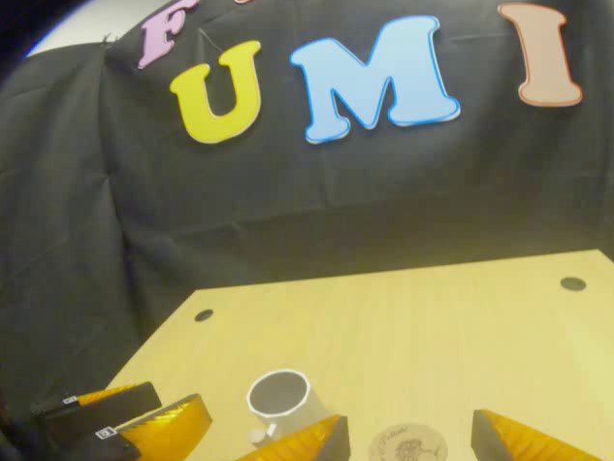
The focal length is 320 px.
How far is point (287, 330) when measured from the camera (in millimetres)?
541

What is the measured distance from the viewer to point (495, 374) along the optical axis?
281mm

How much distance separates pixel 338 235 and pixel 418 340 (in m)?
0.431

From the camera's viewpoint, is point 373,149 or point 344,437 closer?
point 344,437

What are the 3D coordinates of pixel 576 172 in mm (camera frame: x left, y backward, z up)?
(-550, -475, 175)

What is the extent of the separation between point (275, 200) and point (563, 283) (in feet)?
2.327

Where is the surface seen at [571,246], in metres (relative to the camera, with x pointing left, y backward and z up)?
(-0.595, -0.526, -0.019)

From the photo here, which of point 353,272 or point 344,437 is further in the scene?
point 353,272

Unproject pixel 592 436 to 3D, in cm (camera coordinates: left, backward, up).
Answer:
(-25.5, -13.6, -21.9)

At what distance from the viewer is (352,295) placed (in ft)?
2.011

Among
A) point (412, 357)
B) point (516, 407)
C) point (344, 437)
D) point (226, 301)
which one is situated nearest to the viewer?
point (344, 437)

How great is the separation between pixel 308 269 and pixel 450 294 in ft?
1.445

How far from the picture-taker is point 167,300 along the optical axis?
3.789 ft

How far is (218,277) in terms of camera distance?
1.012 m

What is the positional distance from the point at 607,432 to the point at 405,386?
0.818 ft

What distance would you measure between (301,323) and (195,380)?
23.3cm

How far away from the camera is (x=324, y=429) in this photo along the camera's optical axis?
116 mm

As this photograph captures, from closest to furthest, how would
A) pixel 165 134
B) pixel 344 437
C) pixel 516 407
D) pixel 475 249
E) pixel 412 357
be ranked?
pixel 344 437 → pixel 516 407 → pixel 412 357 → pixel 475 249 → pixel 165 134

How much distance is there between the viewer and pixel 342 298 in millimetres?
615

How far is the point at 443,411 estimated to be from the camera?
257 millimetres

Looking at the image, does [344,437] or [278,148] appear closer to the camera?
[344,437]

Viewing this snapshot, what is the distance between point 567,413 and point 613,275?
409mm

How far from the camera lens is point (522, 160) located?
20.82 inches
